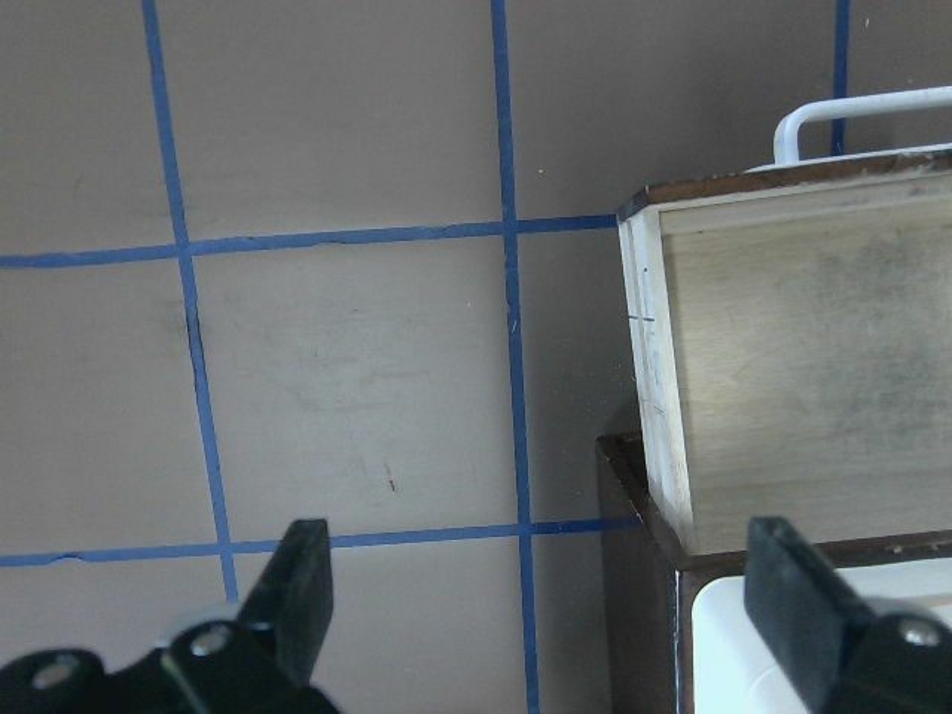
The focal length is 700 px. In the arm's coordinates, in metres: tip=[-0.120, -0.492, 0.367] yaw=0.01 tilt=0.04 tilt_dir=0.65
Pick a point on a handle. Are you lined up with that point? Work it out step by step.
Handle: pixel (930, 97)
Going straight down, the gripper lands at: (499, 317)
Error right in the image ≈ 0.223 m
Error up in the image ≈ 0.130 m
Image right, in the arm's axes = (cos(yaw), sin(yaw)) = (cos(0.01), sin(0.01)) = (1.000, 0.010)
Image up, in the arm's axes = (-sin(yaw), cos(yaw)) = (-0.010, 1.000)
Move = error right × image right + error up × image up = 0.223 × (1.000, 0.010) + 0.130 × (-0.010, 1.000) = (0.222, 0.132) m
New position = tip + move = (-0.120, -0.492) + (0.222, 0.132) = (0.102, -0.360) m
Distance to move = √(0.222² + 0.132²) = 0.258 m
Lined up (within 0.02 m)? 0.258 ≥ 0.02, so no
